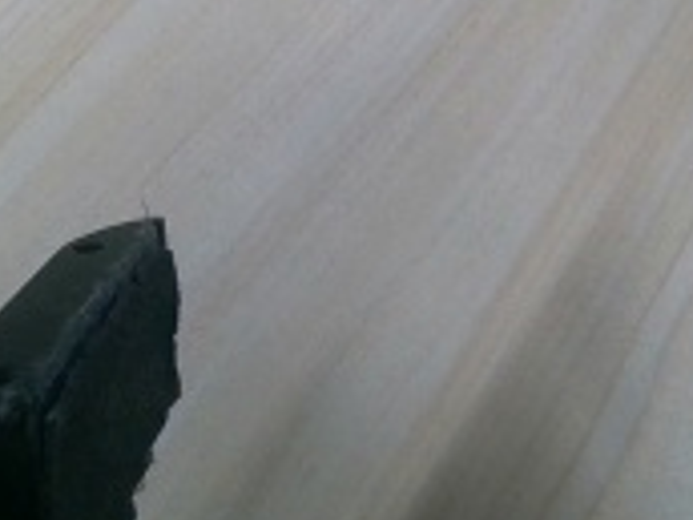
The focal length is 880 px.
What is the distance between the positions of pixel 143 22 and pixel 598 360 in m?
0.098

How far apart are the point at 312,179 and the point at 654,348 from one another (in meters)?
0.062

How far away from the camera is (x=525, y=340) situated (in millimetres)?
138

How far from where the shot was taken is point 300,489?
13.0 centimetres

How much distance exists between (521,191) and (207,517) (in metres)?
0.072

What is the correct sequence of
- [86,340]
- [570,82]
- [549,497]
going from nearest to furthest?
[86,340] → [549,497] → [570,82]

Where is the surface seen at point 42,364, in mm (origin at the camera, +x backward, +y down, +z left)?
(-70, 8, 24)

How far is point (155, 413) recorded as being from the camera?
0.094 m

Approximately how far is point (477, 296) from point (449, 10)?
0.055m

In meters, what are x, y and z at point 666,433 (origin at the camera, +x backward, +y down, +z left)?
(-0.133, 0.026, -0.049)

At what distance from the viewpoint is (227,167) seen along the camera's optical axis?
14.8cm

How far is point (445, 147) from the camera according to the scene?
149 mm

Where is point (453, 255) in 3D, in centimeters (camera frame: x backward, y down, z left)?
(-14.2, -0.1, -1.8)

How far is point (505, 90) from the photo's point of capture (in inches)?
6.00

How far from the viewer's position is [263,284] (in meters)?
0.141

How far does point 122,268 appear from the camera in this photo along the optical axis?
0.086m

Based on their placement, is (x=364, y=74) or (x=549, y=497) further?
(x=364, y=74)

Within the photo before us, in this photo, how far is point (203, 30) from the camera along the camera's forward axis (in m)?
0.157

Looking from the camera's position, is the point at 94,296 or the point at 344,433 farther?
the point at 344,433

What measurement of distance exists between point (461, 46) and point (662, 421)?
7.3 centimetres

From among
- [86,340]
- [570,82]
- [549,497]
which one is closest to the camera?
[86,340]

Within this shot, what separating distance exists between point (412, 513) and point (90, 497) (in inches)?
2.50
